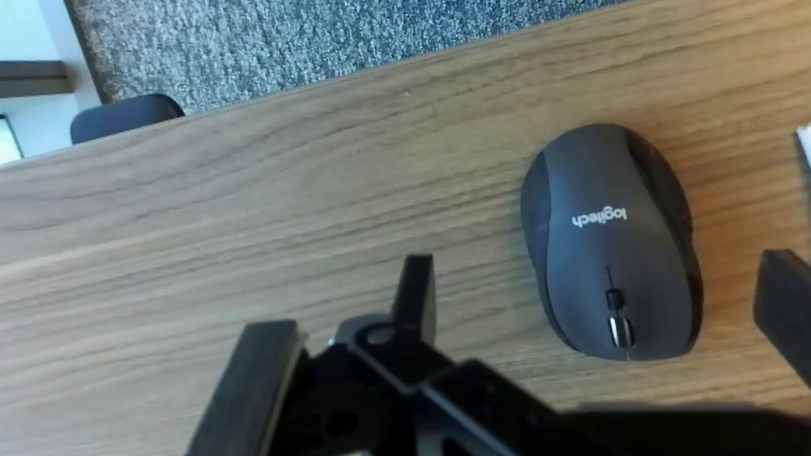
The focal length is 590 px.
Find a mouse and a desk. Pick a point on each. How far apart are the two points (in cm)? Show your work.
Mouse: pixel (597, 245), depth ≈ 22.3 cm
Desk: pixel (176, 229), depth ≈ 30.0 cm
Gap across the image ≈ 19.8 cm
Depth gap = 30.0 − 22.3 = 7.7 cm
Straight-line distance = √(gap across the image² + depth gap²) = √(19.8² + 7.7²) = 21.2 cm
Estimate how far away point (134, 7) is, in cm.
104.1
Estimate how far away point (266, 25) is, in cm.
101.6
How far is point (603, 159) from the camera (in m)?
0.229
